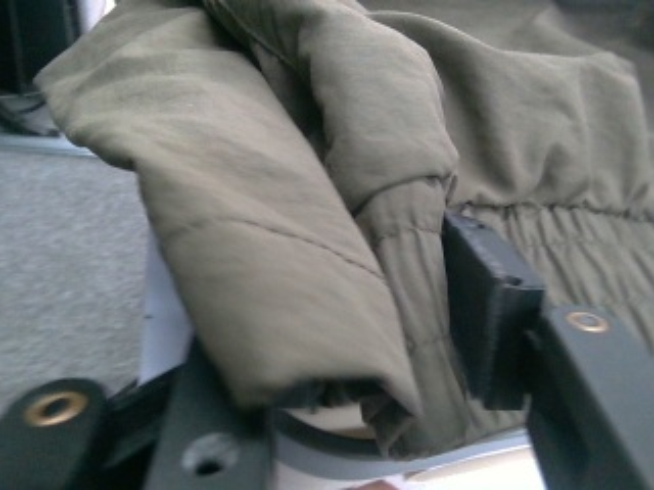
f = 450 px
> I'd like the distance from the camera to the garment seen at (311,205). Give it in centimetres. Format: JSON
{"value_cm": 8}
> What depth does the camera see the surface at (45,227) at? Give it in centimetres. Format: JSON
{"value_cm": 103}
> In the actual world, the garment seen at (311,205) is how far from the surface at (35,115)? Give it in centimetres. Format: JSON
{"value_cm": 148}
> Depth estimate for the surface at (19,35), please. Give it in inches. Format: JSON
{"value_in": 47}
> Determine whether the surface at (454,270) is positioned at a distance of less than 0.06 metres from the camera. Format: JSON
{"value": false}
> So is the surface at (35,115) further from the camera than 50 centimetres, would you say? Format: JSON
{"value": true}
